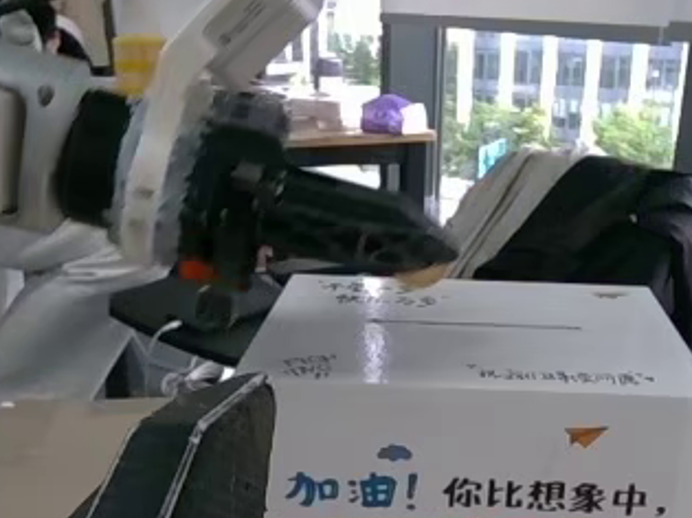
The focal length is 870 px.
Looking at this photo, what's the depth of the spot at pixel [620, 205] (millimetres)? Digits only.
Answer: 889
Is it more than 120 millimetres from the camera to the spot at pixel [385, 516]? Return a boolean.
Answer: true
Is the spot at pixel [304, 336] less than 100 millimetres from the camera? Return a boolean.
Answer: false
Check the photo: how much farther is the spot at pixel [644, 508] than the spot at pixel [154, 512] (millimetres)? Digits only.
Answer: 210
